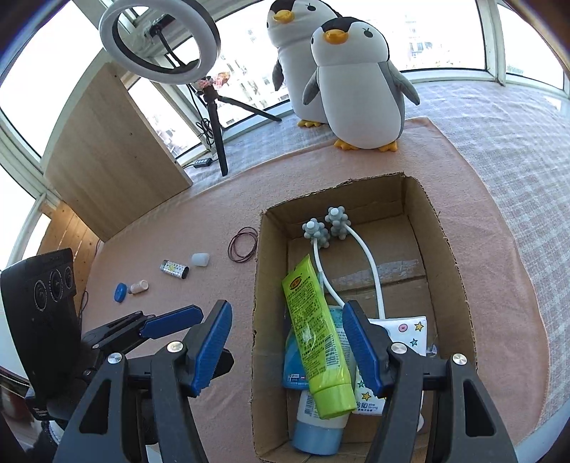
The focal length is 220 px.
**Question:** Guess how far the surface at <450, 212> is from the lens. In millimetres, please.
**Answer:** 210

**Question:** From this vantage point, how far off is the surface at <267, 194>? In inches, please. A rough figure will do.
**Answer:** 14

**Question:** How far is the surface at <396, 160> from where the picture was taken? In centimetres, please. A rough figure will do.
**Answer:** 28

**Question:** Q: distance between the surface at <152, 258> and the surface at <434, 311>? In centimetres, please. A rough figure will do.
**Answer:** 51

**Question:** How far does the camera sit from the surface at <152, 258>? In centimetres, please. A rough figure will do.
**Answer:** 42

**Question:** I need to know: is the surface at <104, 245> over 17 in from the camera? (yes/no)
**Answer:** Yes.

